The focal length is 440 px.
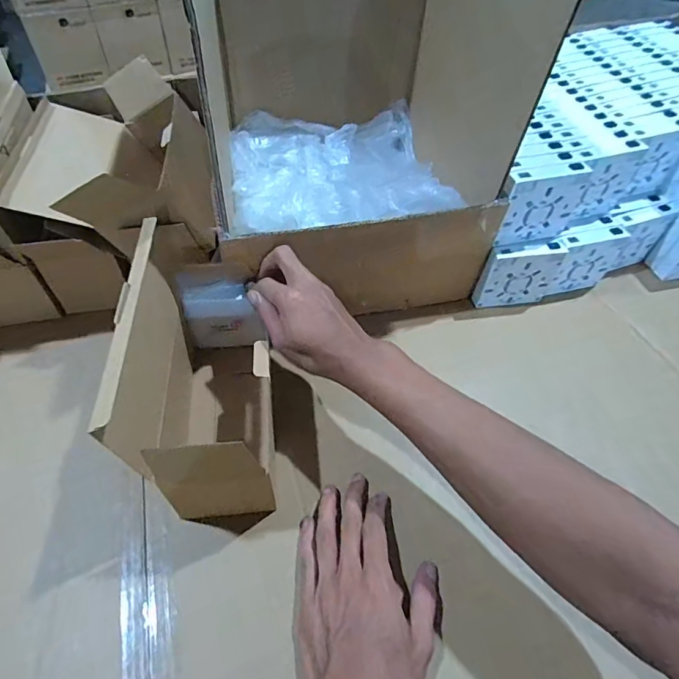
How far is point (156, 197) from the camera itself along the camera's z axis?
40.9 cm

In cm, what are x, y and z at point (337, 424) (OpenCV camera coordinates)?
(-0.6, 8.8, 47.7)

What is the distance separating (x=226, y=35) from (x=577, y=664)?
715mm

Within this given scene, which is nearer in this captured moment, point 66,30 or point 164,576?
point 164,576

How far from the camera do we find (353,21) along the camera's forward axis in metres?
0.558

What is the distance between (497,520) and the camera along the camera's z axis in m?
0.337

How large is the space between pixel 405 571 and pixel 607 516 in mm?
178

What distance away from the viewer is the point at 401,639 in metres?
0.339

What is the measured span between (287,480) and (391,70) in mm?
567

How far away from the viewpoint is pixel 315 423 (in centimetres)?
47.4

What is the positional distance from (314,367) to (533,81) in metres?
0.317

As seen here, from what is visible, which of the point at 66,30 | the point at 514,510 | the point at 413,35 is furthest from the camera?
the point at 66,30

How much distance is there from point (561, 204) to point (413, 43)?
0.303m

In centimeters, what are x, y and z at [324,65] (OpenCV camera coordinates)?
(-2.4, -38.6, 59.9)

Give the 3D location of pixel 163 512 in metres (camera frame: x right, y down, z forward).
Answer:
(-0.166, 0.161, 0.408)

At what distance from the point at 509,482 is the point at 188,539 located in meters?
0.275

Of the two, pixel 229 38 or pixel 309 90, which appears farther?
pixel 309 90

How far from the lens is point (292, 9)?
0.529m

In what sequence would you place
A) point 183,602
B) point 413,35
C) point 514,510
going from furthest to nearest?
point 413,35 → point 183,602 → point 514,510

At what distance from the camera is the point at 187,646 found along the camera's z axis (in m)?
0.357

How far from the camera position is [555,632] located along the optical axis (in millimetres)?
386

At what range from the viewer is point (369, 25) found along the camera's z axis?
1.857 ft

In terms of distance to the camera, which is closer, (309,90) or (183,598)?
(183,598)
